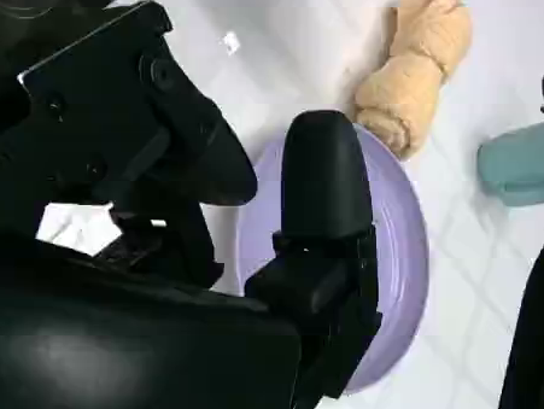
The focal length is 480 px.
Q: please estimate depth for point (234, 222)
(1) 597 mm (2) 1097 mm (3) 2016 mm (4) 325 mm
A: 4
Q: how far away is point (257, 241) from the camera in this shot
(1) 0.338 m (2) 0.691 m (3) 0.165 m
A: 1
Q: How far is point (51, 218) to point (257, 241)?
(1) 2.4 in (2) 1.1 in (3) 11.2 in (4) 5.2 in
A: 4
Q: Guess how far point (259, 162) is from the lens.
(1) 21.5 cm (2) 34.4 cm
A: 2
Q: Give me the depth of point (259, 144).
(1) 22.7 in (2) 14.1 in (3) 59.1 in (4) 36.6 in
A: 2
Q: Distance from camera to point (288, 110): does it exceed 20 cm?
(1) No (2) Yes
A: 2
